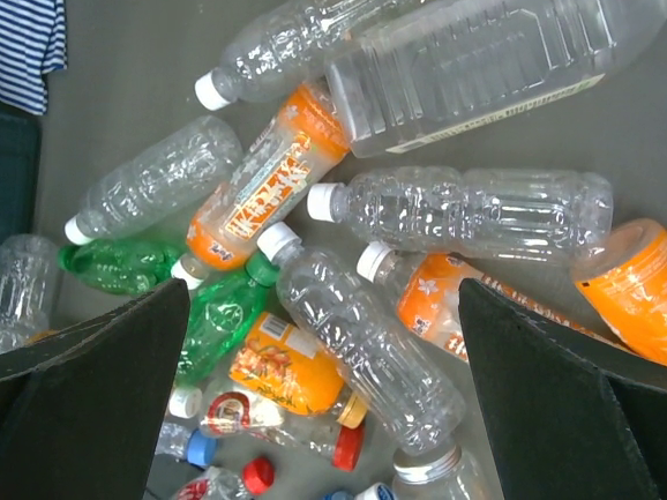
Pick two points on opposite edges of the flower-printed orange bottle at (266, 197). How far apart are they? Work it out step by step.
Physical size ≈ 5.3 cm
Edge pixels: (237, 170), (285, 215)
Size in the image = √((285 - 237)² + (215 - 170)²) = 66 px
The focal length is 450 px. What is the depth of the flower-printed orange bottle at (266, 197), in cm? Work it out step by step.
Depth = focal length × physical size / size in the image = 450 × 5.3 / 66 = 36.1 cm
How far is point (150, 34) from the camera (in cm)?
45.5
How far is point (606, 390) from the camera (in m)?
0.07
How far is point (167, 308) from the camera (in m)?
0.13
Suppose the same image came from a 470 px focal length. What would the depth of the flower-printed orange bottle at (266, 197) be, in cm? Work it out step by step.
Depth = focal length × physical size / size in the image = 470 × 5.3 / 66 = 37.7 cm
